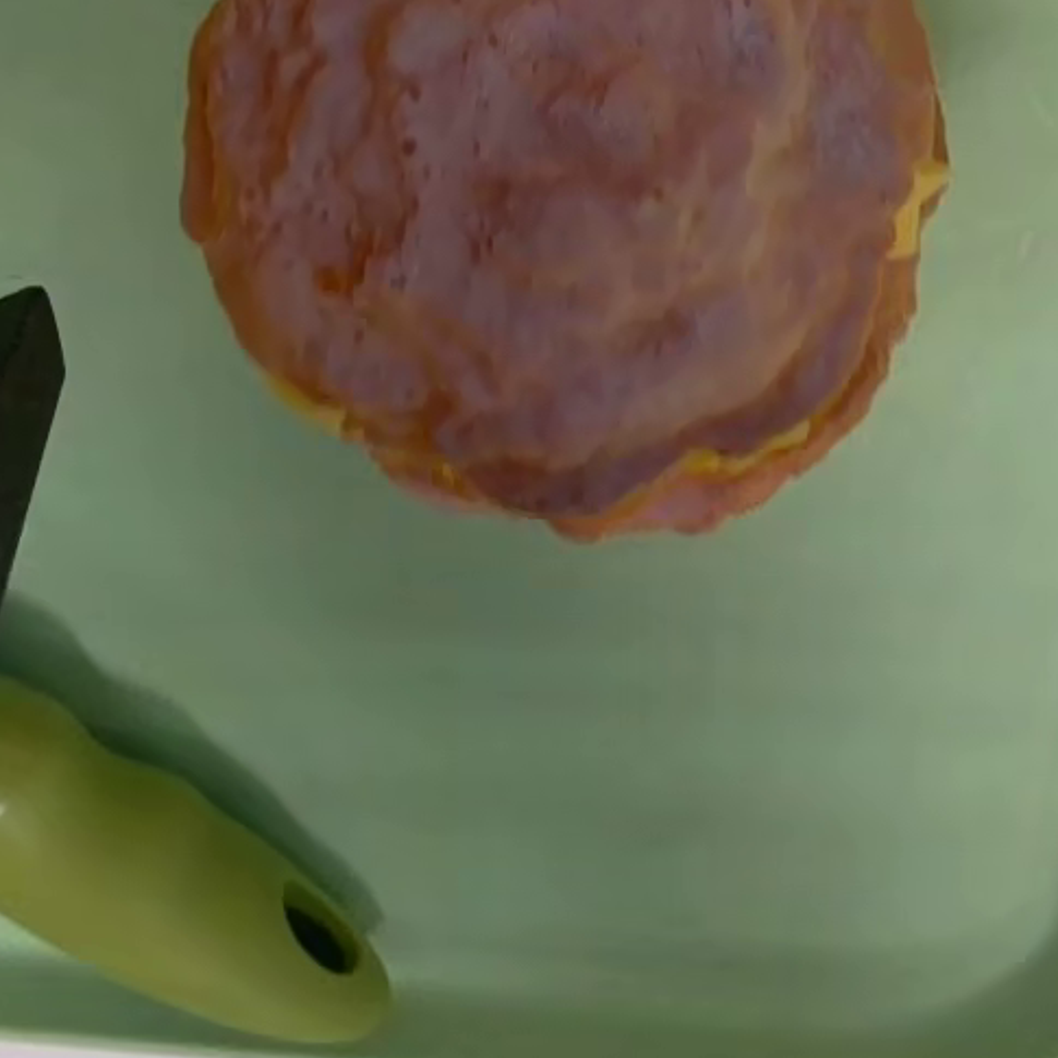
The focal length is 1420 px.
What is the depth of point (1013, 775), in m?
0.197
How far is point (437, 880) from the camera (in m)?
0.217
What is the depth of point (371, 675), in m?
0.202
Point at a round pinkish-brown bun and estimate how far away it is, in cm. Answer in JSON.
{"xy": [570, 171], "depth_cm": 10.8}
